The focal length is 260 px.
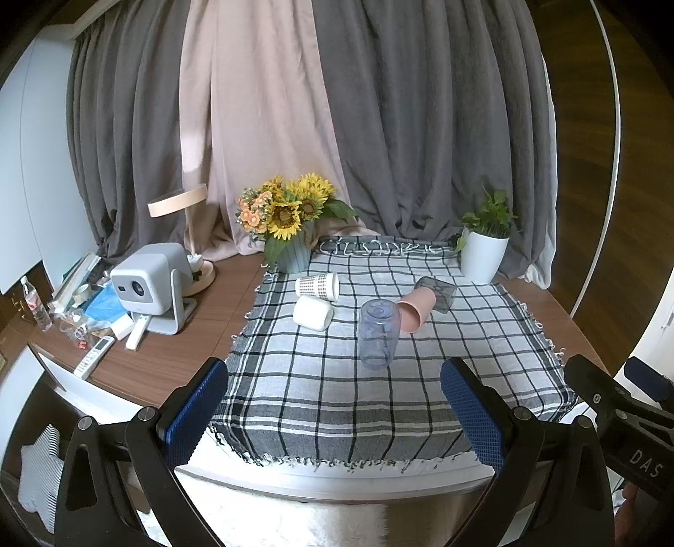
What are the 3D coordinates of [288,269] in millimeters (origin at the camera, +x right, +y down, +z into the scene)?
(-129, -47, 737)

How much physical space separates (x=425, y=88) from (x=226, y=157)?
1.988 ft

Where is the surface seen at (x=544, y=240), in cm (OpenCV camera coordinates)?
(64.8, -14.0, 59.2)

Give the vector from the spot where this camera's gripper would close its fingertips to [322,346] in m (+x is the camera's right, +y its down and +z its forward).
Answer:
(-0.021, 0.084, 0.366)

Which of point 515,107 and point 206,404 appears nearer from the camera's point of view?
point 206,404

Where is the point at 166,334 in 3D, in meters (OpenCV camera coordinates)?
(-0.398, 0.116, 0.517)

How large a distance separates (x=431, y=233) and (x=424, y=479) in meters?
0.713

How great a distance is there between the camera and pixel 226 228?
34.04 inches

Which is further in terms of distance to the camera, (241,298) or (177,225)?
(177,225)

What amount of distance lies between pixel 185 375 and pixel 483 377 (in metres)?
0.574

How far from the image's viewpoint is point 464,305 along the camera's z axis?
1.935 feet

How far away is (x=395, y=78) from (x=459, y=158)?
0.313m

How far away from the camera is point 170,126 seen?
1.950 feet

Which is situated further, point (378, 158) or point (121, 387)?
point (378, 158)

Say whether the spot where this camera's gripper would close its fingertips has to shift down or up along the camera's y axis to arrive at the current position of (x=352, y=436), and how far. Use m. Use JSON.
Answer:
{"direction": "down", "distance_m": 0.192}

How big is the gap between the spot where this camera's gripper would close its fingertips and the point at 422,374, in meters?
0.359

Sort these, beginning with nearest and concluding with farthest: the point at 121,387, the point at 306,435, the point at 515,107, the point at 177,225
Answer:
1. the point at 306,435
2. the point at 121,387
3. the point at 515,107
4. the point at 177,225

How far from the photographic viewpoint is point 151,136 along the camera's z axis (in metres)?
0.578

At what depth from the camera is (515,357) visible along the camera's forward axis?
16.90 inches

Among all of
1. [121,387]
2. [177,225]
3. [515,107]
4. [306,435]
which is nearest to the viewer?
[306,435]

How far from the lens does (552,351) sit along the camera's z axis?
0.420 metres

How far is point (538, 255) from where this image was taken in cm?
62.6

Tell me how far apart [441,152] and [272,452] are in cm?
81.2

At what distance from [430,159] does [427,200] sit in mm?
124

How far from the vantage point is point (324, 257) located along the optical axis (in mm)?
815

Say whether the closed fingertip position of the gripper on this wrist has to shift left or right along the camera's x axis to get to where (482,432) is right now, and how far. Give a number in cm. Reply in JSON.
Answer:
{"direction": "right", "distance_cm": 5.1}

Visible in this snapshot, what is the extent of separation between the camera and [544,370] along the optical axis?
38.6 cm
